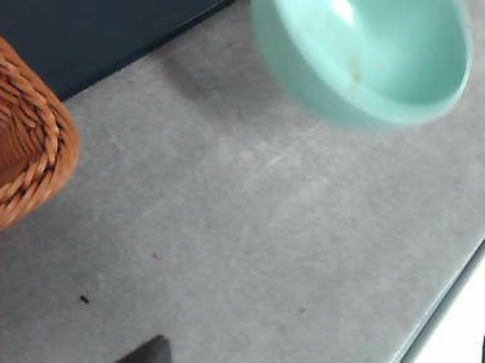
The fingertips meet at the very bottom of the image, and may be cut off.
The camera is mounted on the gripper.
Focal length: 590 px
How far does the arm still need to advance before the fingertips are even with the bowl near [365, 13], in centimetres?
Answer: 29.2 centimetres.
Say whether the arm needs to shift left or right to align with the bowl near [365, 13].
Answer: Right.
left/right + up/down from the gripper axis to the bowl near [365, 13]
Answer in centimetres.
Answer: Right by 2.2 centimetres; up by 5.6 centimetres.
